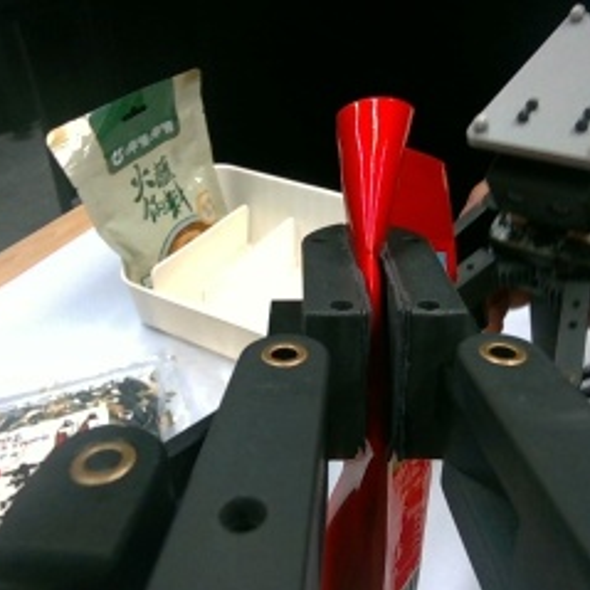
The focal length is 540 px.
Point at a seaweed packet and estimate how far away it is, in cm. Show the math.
Position in the image: (132, 151)
Opposite edges: (119, 100), (187, 243)
Size in the image = √((187 - 119)² + (243 - 100)²) = 158 px
Real size ≈ 12.4 cm
Distance from the camera = focal length · real size / size in the image = 540 · 12.4 / 158 = 42.4 cm
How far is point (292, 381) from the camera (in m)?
0.070
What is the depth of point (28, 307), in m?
0.462
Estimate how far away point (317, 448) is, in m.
0.058
